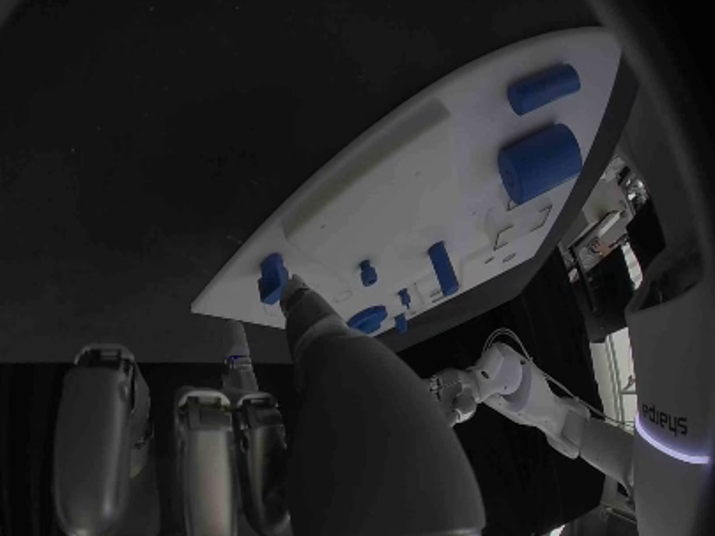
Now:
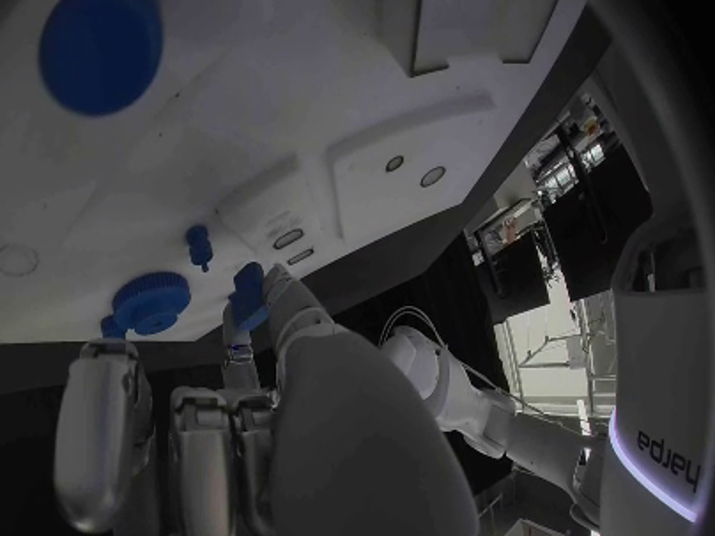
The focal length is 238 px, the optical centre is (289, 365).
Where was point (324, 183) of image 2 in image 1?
[458, 271]
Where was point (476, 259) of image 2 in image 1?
[572, 276]
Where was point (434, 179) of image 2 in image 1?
[510, 259]
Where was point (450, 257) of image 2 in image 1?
[548, 277]
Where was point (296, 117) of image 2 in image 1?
[453, 257]
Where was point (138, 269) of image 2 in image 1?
[374, 306]
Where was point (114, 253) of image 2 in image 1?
[373, 299]
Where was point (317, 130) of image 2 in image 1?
[459, 258]
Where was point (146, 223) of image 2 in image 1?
[392, 290]
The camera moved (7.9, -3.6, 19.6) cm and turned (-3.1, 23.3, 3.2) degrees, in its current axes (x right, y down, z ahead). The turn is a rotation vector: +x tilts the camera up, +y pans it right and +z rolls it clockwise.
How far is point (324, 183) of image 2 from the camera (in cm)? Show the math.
Match in image 1: (458, 271)
Lens distortion: too large to triangulate
Depth by eye ≈ 13.2 cm
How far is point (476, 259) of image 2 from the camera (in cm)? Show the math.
Match in image 1: (572, 276)
Lens distortion: too large to triangulate
Depth by eye ≈ 132.3 cm
